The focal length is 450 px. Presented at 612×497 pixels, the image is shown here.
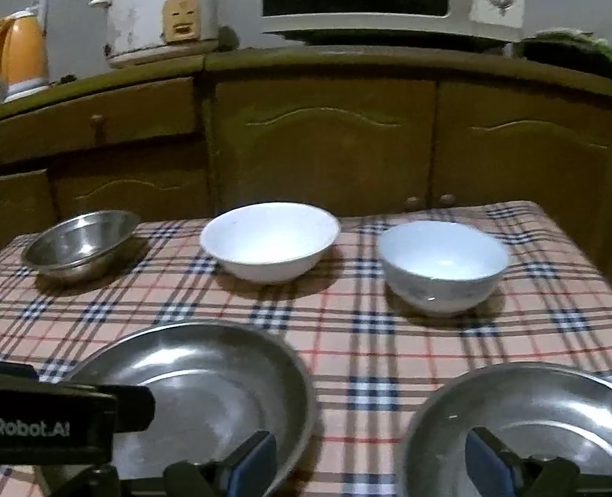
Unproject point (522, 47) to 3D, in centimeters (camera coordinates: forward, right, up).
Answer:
(86.3, 46.0, 47.9)

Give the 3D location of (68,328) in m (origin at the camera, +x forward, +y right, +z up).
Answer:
(0.447, -0.267, -0.076)

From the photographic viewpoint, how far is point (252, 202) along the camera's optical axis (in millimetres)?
828

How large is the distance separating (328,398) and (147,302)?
0.823ft

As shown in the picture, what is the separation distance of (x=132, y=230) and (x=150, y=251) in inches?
2.35

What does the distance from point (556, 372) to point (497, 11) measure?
661mm

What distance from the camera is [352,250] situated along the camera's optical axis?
1.822ft

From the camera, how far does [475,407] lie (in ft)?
0.96

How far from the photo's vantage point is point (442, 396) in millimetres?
290

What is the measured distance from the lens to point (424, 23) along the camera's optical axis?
28.01 inches

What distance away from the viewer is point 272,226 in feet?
1.84

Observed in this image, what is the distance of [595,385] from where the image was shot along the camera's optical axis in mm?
282

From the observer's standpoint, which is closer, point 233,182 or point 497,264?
point 497,264

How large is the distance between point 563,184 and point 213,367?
669 mm

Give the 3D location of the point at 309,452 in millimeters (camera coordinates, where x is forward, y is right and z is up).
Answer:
(287, 0, -139)

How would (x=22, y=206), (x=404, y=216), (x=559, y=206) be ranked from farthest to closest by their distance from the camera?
1. (x=22, y=206)
2. (x=559, y=206)
3. (x=404, y=216)

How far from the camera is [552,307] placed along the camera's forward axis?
0.42 metres

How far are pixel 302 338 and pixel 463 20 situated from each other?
63.1 cm

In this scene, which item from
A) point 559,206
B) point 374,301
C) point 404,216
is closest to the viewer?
point 374,301

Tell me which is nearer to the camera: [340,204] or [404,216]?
[404,216]

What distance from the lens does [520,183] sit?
0.72 meters

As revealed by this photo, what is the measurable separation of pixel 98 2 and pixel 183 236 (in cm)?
68.2

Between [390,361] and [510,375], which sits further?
[390,361]
